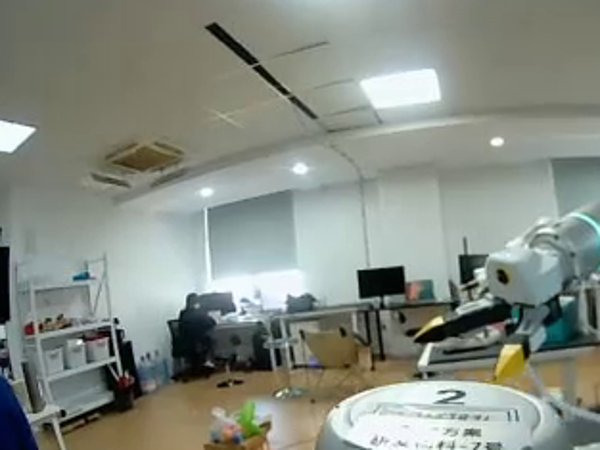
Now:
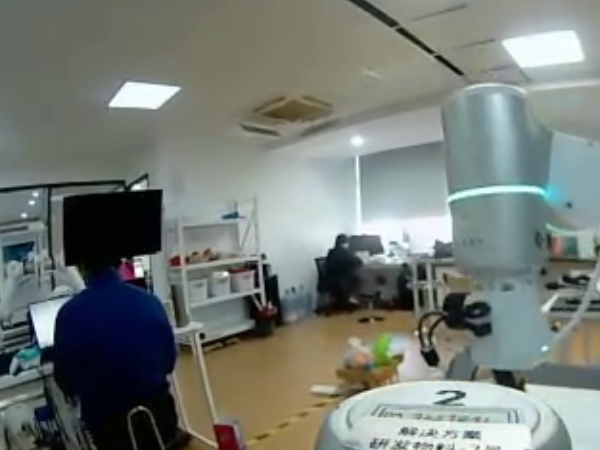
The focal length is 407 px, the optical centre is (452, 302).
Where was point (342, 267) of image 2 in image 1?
[195, 328]
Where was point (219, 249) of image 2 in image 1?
[72, 315]
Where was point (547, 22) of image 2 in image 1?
[407, 60]
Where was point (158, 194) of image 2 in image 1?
[6, 252]
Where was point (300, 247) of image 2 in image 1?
[152, 310]
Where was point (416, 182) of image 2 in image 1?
[265, 235]
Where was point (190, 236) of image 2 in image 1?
[42, 300]
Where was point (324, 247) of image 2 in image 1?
[176, 309]
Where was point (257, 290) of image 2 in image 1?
[113, 358]
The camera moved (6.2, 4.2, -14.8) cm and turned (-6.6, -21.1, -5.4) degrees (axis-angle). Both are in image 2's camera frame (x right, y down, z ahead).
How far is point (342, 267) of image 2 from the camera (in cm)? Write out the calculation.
Same point in image 1: (195, 328)
Lens distortion: too large to triangulate
Estimated depth ~ 561.5 cm
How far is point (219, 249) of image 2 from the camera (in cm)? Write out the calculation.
Same point in image 1: (72, 315)
Lens distortion: too large to triangulate
Estimated depth ~ 432.0 cm
